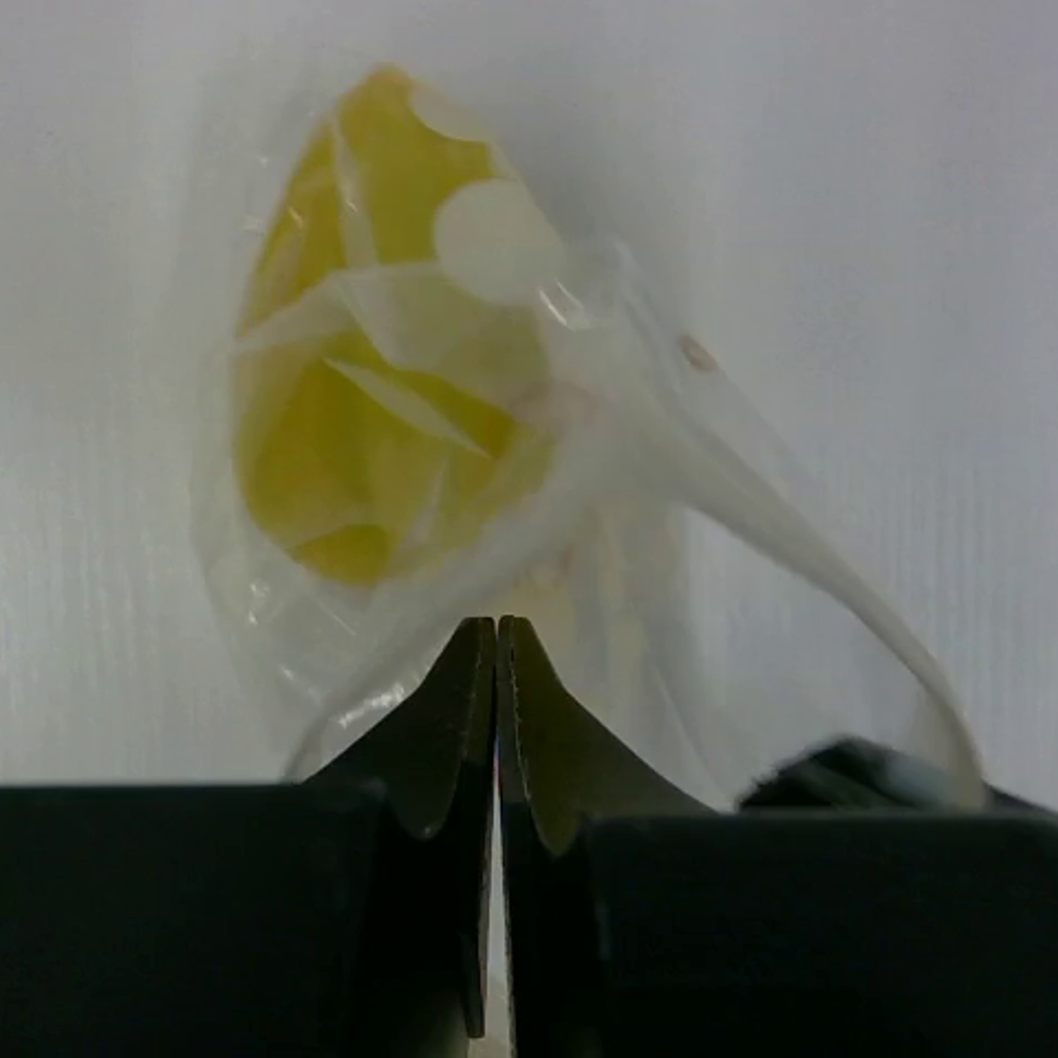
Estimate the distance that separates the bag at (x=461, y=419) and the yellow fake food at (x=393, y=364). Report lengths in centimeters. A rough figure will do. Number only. 2
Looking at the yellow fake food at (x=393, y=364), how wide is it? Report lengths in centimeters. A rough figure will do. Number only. 7
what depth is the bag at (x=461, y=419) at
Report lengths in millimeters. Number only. 195
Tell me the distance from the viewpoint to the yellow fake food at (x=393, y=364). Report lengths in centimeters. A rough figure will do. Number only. 19
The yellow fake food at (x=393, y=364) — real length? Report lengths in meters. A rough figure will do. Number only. 0.11
